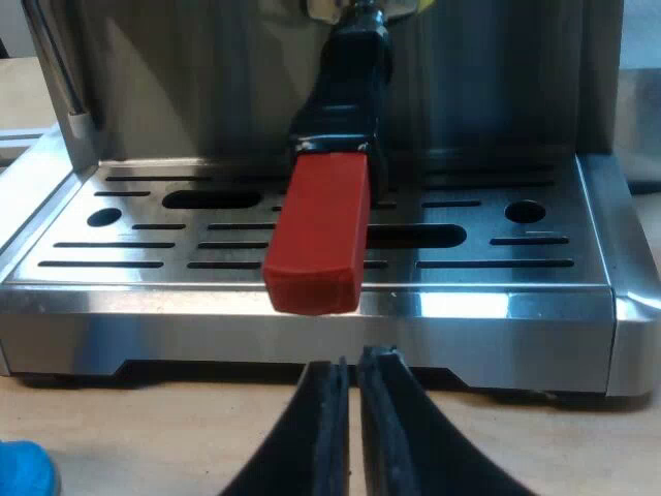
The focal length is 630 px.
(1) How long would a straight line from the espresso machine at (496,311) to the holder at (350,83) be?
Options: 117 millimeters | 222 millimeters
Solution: 117 millimeters
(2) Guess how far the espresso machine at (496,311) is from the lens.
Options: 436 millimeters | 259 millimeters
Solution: 259 millimeters
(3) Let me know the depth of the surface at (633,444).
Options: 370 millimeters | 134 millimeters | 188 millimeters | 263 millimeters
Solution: 263 millimeters
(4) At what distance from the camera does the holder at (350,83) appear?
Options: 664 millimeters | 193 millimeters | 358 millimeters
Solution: 193 millimeters
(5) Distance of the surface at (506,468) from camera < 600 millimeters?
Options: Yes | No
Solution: Yes
